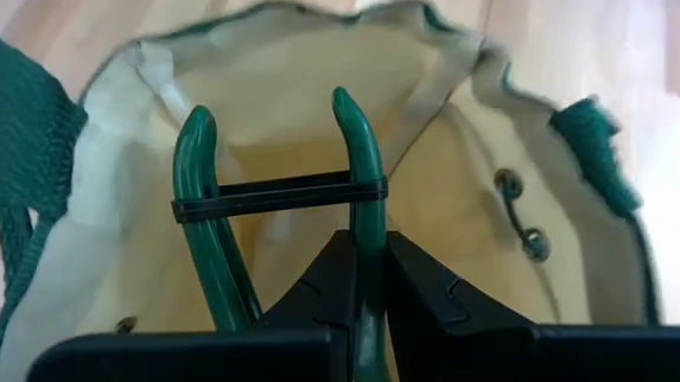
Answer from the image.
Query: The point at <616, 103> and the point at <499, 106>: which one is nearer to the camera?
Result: the point at <499, 106>
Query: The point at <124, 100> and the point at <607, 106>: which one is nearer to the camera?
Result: the point at <124, 100>
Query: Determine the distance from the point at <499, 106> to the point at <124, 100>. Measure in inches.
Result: 3.7 inches
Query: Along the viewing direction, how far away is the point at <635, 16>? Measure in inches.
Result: 12.0 inches
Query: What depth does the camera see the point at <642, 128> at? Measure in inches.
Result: 10.7 inches
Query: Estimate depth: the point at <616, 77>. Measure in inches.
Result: 11.2 inches
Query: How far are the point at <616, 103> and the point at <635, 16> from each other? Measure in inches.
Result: 3.5 inches
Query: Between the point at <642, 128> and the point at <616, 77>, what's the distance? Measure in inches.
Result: 1.7 inches
